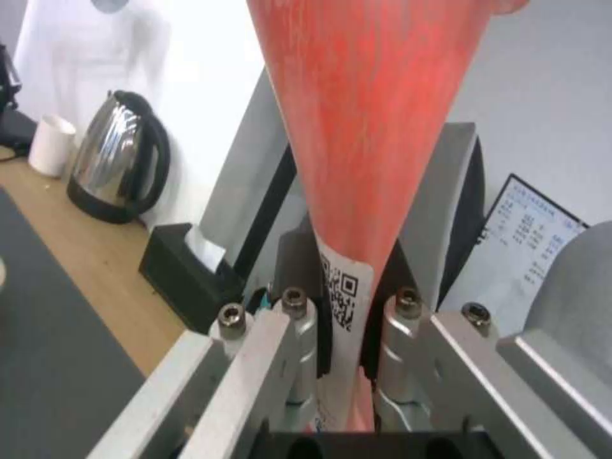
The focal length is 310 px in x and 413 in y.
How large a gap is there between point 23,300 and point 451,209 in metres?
1.441

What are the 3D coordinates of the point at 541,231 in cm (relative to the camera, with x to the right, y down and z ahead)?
(161.4, 1.5, 211.6)

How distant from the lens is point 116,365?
513 mm

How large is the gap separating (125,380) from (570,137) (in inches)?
113.85

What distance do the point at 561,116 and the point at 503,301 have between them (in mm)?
1112

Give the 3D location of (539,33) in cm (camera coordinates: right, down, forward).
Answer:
(174.3, -109.7, 230.7)

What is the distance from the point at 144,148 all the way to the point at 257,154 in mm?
279

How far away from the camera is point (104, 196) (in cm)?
74.1

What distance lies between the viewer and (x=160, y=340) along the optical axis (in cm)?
60.9

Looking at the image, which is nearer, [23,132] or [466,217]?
[23,132]

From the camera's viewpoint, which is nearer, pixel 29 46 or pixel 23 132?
pixel 23 132

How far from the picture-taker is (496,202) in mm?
2208

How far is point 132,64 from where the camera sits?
85.8 centimetres

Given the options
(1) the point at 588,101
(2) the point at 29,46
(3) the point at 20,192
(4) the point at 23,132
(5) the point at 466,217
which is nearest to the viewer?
(3) the point at 20,192

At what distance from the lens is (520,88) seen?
2.352 m

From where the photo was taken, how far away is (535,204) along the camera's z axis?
212.6cm

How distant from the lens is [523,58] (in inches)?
92.29
